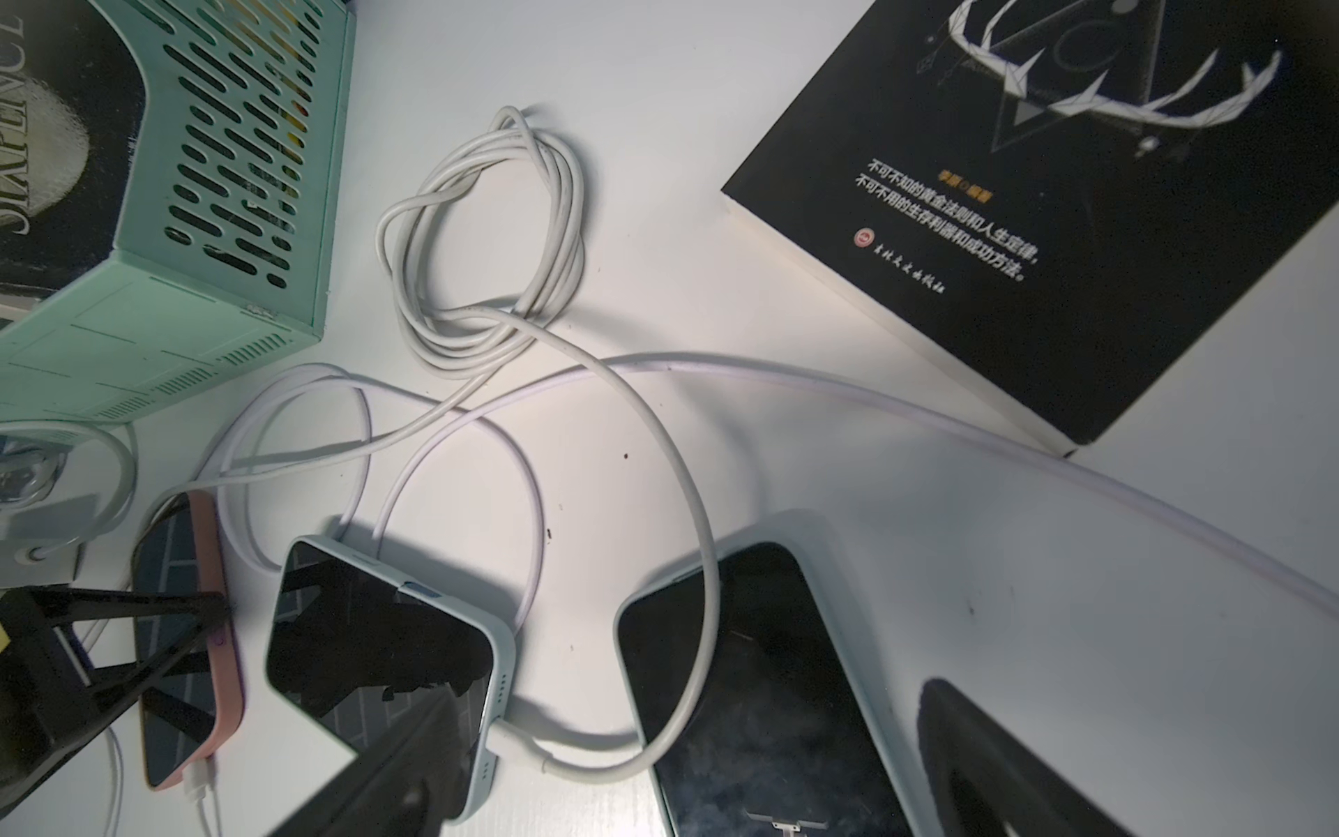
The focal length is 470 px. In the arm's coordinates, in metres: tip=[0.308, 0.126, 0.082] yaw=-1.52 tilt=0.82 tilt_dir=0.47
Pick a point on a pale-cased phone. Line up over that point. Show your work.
Pale-cased phone: at (781, 652)
Spot straight below the gripper: (755, 653)
Gap right in the picture ≈ 0.008 m
Gap up in the picture ≈ 0.001 m
Picture right, in the arm's axes = (cos(yaw), sin(yaw)) = (cos(-1.52), sin(-1.52)) = (0.051, -0.999)
Picture up, in the arm's axes = (-sin(yaw), cos(yaw)) = (0.999, 0.051)
Move = gap right × picture right + gap up × picture up = 0.008 × (0.051, -0.999) + 0.001 × (0.999, 0.051) = (0.001, -0.008) m
Goal = tip + move = (0.308, 0.126) + (0.001, -0.008) = (0.309, 0.118) m
Distance to move = √(0.001² + (-0.008)²) = 0.008 m
Lined up before the move (within 0.02 m)? 0.008 < 0.02, so yes
